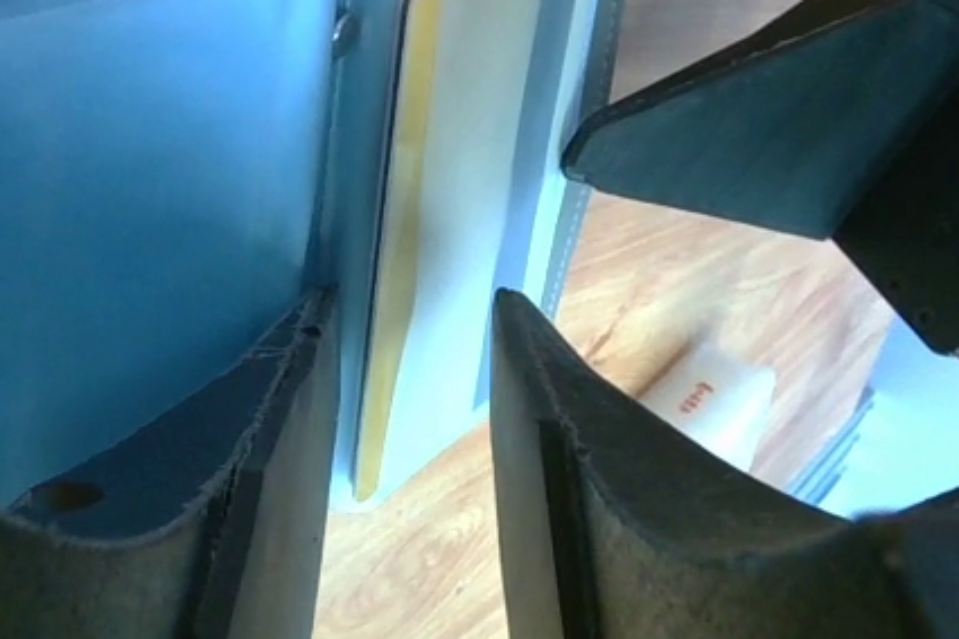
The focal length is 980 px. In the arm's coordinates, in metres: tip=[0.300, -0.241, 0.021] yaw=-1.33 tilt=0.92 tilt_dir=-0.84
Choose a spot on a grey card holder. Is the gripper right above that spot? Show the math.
Grey card holder: at (5, 159)
Where the gripper would land: (397, 300)
Gap right in the image ~ -0.055 m
Gap up in the image ~ 0.045 m
Image right, in the arm's axes = (cos(yaw), sin(yaw)) = (cos(-1.33), sin(-1.33)) = (0.238, -0.971)
Image up, in the arm's axes = (-sin(yaw), cos(yaw)) = (0.971, 0.238)
Move = gap right * image right + gap up * image up = -0.055 * (0.238, -0.971) + 0.045 * (0.971, 0.238) = (0.031, 0.064) m
New position = tip + move = (0.300, -0.241) + (0.031, 0.064) = (0.331, -0.177) m
Length of the move = sqrt(0.031**2 + 0.064**2) = 0.071 m
Lined up (within 0.02 m)? 0.071 >= 0.02, so no
